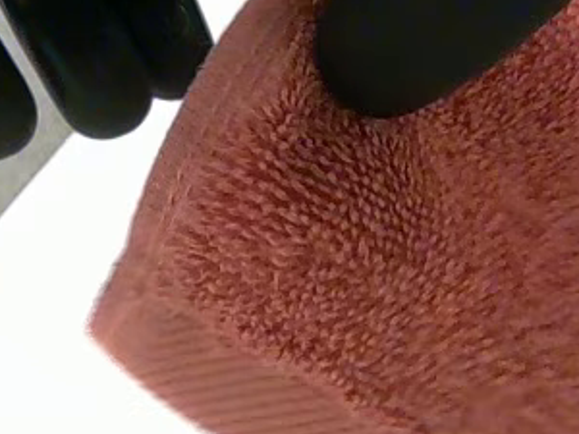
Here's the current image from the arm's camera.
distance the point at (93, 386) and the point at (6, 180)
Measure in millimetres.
They're about 295 mm apart.
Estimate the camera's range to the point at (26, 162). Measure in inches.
25.4 in, roughly.
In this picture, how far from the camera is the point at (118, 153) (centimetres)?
I'd say 57.2 cm.
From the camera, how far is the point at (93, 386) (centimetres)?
41.8 cm, roughly.
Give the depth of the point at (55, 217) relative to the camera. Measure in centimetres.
About 57.7 cm.
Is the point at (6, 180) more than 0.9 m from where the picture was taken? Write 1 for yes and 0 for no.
0
